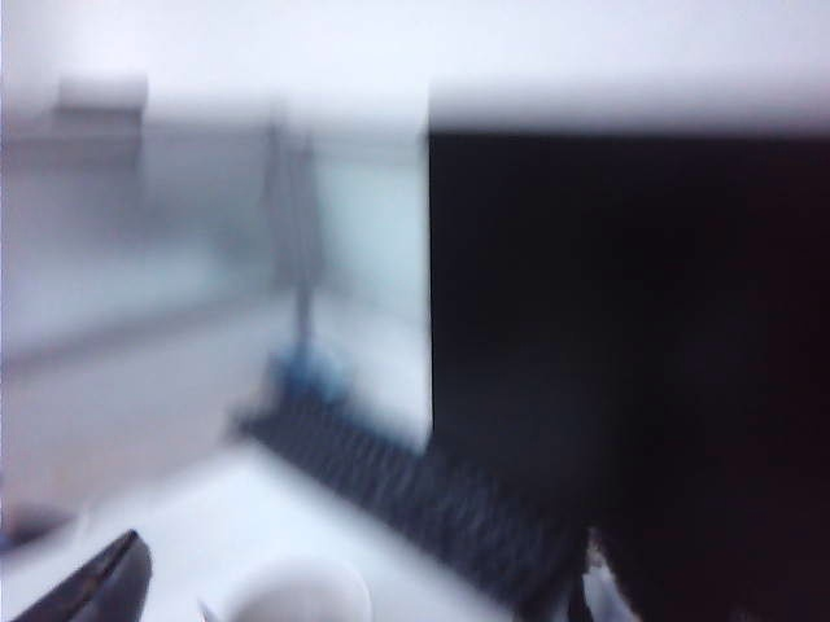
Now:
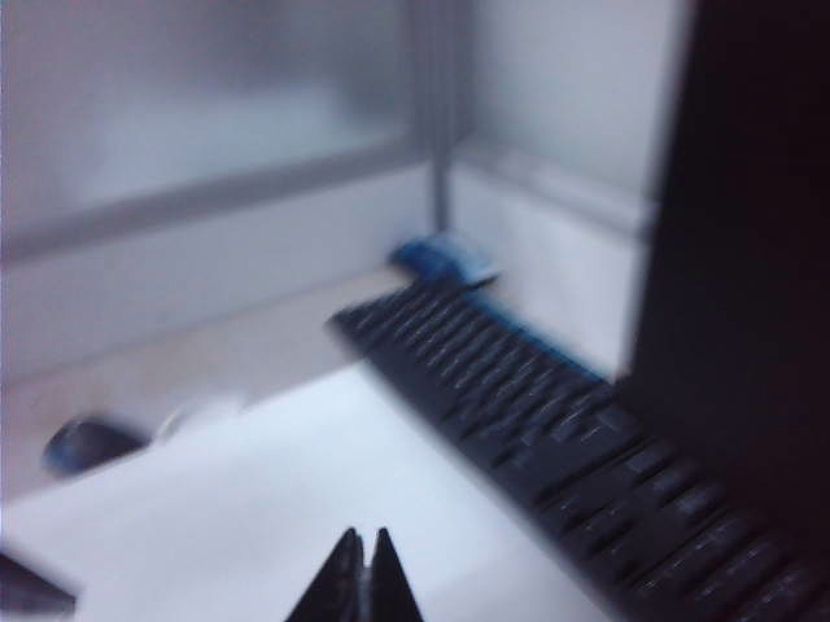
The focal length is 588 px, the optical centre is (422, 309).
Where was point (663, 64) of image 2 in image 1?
hidden
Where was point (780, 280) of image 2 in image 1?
[497, 359]
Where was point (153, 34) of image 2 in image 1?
[71, 210]
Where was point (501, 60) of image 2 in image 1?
[342, 215]
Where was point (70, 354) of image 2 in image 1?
out of view
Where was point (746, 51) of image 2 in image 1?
[462, 253]
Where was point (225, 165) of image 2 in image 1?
[126, 304]
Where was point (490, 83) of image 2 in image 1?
[336, 230]
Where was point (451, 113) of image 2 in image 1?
[308, 251]
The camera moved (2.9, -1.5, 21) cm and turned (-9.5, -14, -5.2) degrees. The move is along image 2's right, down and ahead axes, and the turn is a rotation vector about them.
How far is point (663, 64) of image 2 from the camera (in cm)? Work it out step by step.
Same point in image 1: hidden, so can't triangulate
Depth ≈ 49.8 cm
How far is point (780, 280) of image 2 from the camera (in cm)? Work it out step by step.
Same point in image 1: (497, 359)
Lens distortion: small
With the camera's turn undone = (497, 359) rotated by (9.5, 14, 5.2) degrees = (650, 275)
Parallax in x = 650 − 780 = -130 px
Pixels from centre = 650 − 422 = 228 px
Depth = (focal length × move right − pixels from centre × move ahead) ÷ parallax = (588 × 2.9 − 228 × 21) ÷ (-130) = (1705.2 − 4788) ÷ (-130) = -3082.8 ÷ (-130) = 23.7 cm
